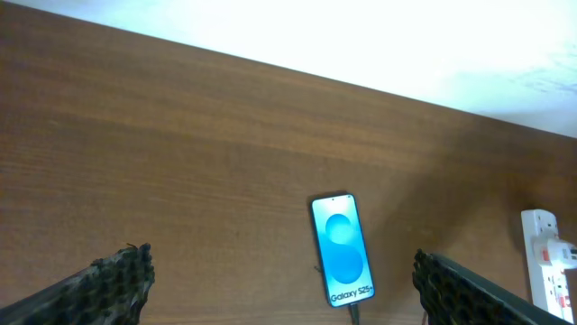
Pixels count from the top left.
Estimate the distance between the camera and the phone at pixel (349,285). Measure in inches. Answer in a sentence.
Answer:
From where the picture was taken, the phone at pixel (349,285) is about 17.1in away.
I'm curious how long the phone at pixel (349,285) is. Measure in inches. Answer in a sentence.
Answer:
End to end, the phone at pixel (349,285) spans about 6.2in.
